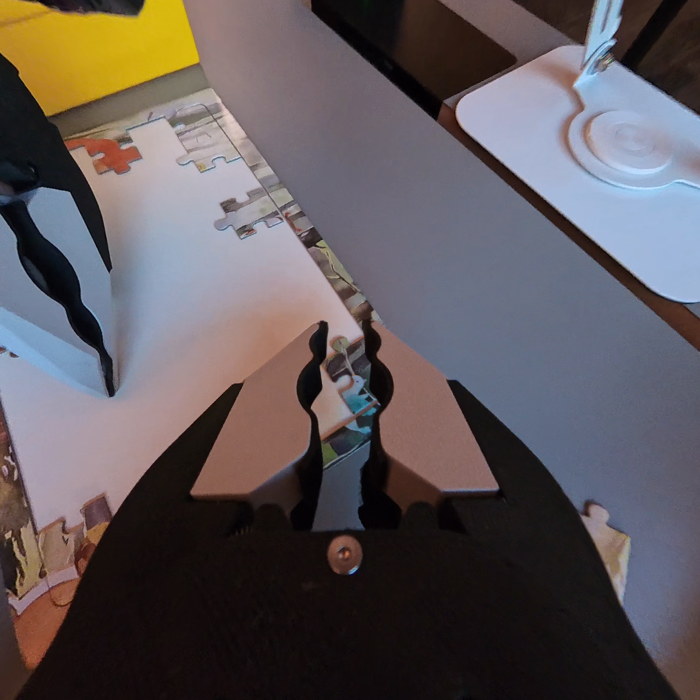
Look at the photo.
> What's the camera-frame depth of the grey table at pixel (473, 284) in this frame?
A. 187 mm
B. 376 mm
A
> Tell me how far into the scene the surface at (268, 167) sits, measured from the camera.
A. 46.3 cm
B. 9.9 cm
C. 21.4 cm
C
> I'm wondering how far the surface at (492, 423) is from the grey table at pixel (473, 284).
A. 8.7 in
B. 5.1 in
B
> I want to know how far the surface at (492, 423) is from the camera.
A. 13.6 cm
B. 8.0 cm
B
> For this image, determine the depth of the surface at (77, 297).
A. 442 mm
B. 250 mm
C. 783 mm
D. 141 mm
D
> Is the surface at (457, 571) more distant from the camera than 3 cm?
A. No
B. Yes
B
